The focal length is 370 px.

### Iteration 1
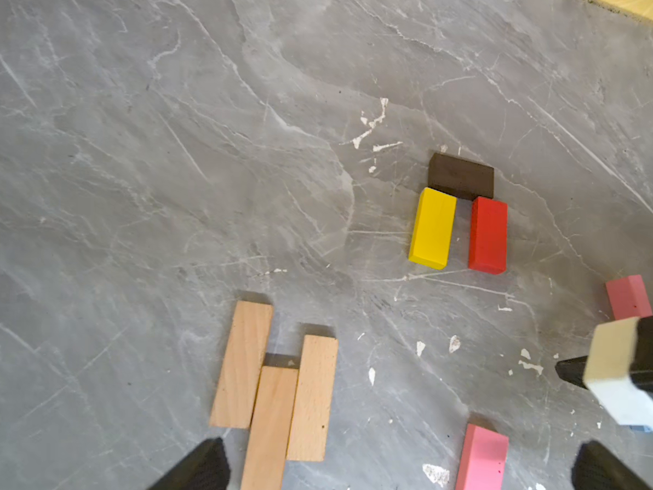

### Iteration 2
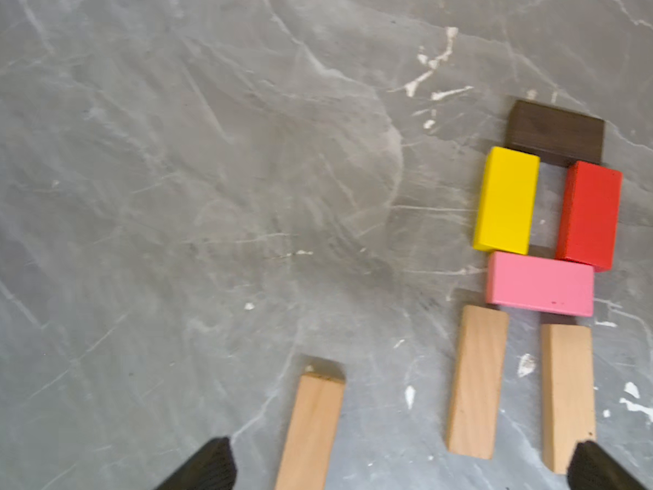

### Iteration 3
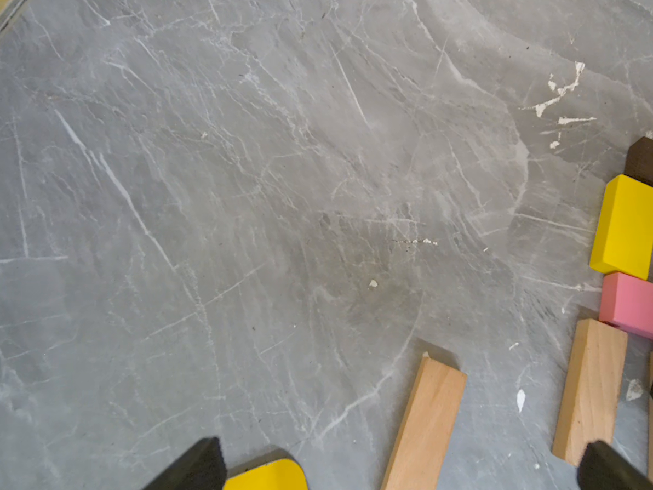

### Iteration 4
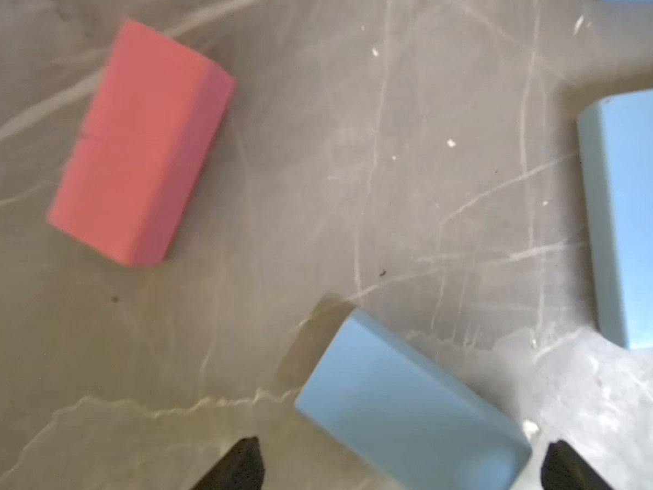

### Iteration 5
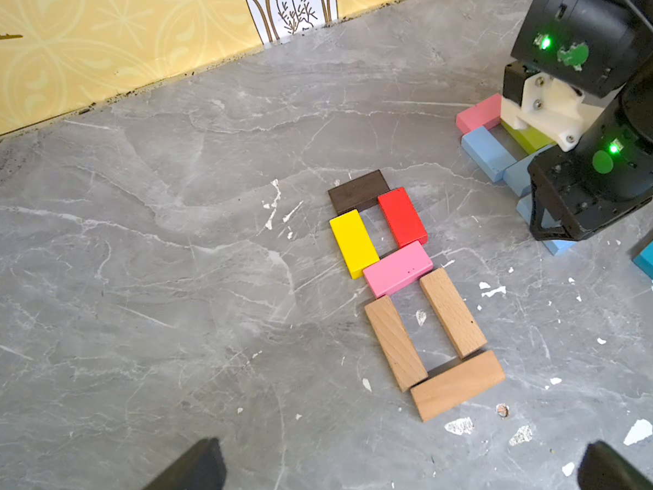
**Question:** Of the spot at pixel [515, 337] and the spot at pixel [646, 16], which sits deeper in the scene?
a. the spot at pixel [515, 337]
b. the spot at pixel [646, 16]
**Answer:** a.

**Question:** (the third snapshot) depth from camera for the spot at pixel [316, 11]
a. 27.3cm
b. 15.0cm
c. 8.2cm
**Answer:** a.

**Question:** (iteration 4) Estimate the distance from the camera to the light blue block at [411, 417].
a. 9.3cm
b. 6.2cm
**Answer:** a.

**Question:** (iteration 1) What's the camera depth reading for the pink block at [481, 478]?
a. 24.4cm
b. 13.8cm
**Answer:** a.

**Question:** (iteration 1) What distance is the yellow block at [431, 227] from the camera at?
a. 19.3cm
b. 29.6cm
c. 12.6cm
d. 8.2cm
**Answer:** b.

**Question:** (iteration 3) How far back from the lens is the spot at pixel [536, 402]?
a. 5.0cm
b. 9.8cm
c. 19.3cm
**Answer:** c.

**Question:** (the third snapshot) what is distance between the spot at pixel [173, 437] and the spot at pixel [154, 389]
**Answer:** 2.6cm

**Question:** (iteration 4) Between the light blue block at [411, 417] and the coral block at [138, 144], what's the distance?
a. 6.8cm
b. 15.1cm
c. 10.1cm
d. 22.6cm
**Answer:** c.

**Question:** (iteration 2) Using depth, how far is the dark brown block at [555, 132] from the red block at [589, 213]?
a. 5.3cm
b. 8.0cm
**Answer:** a.

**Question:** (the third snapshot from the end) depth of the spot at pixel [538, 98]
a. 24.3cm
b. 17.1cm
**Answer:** a.

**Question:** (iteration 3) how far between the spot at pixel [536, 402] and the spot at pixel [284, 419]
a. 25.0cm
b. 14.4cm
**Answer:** b.

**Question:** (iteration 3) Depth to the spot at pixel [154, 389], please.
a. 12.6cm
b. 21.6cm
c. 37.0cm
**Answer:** b.

